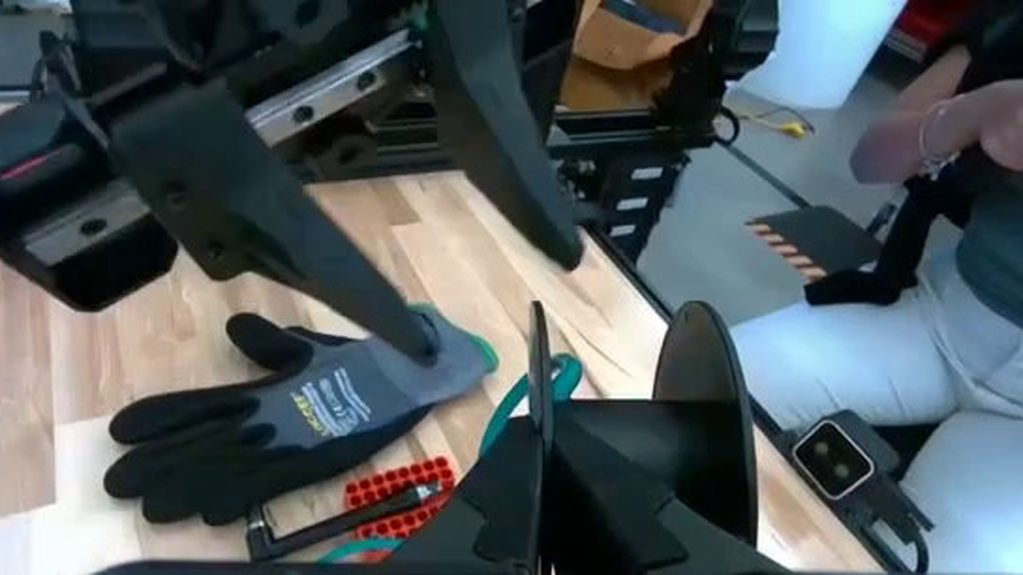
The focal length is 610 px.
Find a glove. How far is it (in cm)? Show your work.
Location: (235, 442)
Endpoints: (106, 475), (447, 323)
Span in pixels = √((447 - 106)² + (475 - 323)²) = 373 px
Real span ≈ 22.6 cm
Distance = focal length · real span / span in pixels = 610 · 22.6 / 373 = 37.0 cm
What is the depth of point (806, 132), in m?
2.795
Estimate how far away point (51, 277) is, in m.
0.153
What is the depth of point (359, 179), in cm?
59.0
